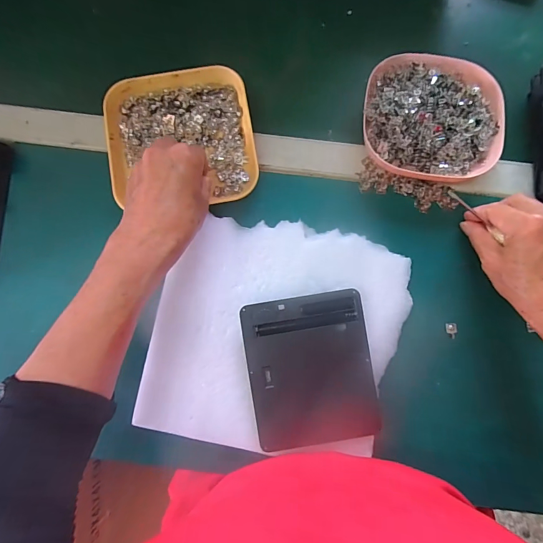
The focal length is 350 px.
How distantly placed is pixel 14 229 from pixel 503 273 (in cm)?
47.0

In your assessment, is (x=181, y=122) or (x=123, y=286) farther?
(x=181, y=122)

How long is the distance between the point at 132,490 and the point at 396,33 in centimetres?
75.2

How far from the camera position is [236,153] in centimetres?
36.7

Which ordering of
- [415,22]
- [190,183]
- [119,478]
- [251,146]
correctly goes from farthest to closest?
[119,478] > [415,22] > [251,146] > [190,183]

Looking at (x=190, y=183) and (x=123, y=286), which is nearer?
(x=123, y=286)

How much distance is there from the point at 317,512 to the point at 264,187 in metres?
0.285

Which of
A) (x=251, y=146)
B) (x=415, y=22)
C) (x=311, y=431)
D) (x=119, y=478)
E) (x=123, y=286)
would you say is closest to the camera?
(x=123, y=286)

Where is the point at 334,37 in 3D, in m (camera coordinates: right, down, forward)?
(0.071, -0.264, 0.397)

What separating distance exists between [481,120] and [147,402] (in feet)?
1.400

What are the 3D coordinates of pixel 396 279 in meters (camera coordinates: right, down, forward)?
(0.122, 0.008, 0.345)

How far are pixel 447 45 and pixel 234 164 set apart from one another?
0.916 feet

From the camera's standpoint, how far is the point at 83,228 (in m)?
0.417

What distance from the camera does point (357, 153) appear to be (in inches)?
14.53

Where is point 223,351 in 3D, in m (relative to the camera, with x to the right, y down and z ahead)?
(-0.045, 0.076, 0.335)

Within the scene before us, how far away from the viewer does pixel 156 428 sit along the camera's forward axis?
1.065 ft

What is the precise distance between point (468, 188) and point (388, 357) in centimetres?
19.0

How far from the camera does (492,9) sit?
0.398 m

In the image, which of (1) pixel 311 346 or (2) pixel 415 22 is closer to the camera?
(1) pixel 311 346

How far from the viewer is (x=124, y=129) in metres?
0.369

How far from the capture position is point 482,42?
0.395 m

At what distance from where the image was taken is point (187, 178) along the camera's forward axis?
0.280 metres

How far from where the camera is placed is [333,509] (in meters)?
0.248
